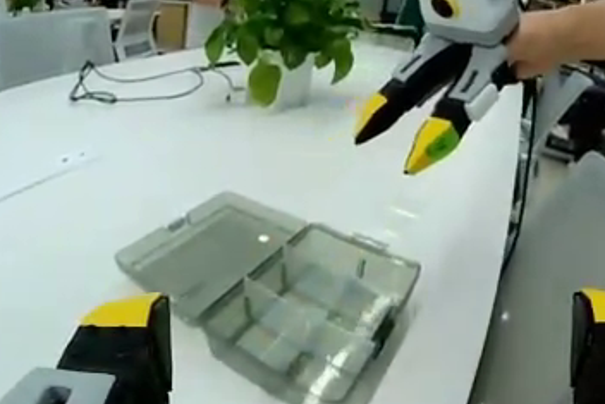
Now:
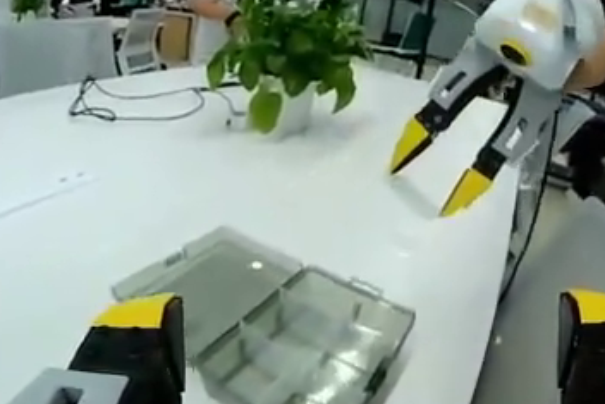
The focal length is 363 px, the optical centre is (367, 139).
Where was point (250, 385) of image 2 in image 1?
[256, 344]
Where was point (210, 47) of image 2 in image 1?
[206, 28]
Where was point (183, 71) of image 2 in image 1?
[180, 54]
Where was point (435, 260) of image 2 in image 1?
[438, 220]
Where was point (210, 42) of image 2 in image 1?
[206, 24]
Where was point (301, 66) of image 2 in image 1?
[299, 38]
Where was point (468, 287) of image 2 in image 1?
[472, 245]
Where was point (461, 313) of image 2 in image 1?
[466, 270]
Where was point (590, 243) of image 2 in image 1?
[592, 195]
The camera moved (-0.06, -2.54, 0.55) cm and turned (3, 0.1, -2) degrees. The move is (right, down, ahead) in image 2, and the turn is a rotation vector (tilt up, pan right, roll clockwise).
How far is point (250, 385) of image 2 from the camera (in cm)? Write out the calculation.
Same point in image 1: (256, 344)
Lens distortion: too large to triangulate
Depth ≈ 23.0 cm
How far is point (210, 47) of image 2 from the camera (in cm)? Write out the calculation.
Same point in image 1: (206, 28)
Lens distortion: too large to triangulate
Depth ≈ 141.5 cm
